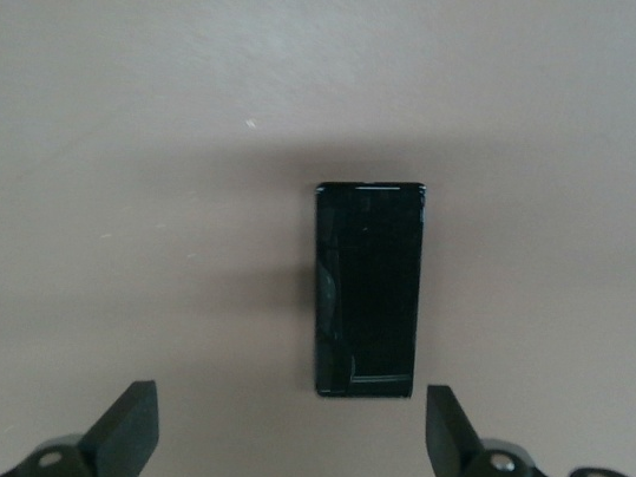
Prompt: Estimate the real-world distance between the phone at pixel column 371, row 288 and point column 431, row 31. A rough figure will do. Don't use digits.
Response: Sixteen centimetres

Prompt: Where along the depth axis is the phone at pixel column 371, row 288, counting from the camera? A rough figure will do. Don't use digits.
Response: Thirty centimetres

Prompt: how far apart point column 624, row 136 and point column 448, row 304
A rough figure will do. Don't use digits.
Response: Sixteen centimetres

